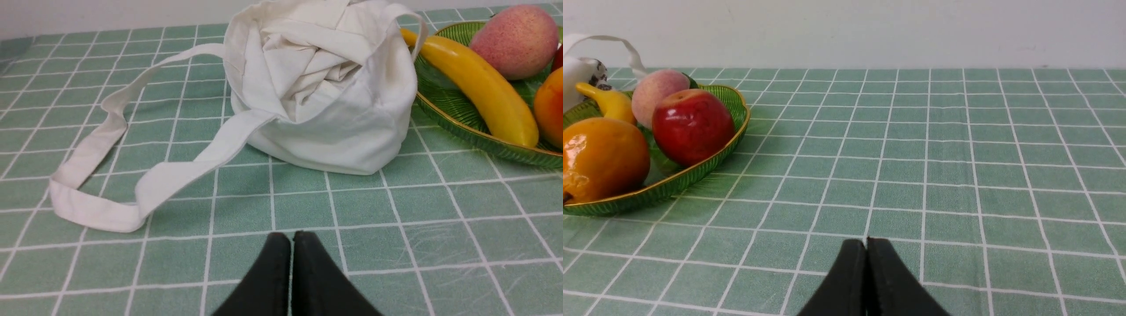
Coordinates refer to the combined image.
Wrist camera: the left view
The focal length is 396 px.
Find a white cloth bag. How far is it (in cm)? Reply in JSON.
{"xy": [325, 88], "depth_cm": 43.4}
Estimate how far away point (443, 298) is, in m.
0.254
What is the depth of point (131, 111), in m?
0.423
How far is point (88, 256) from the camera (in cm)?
28.7
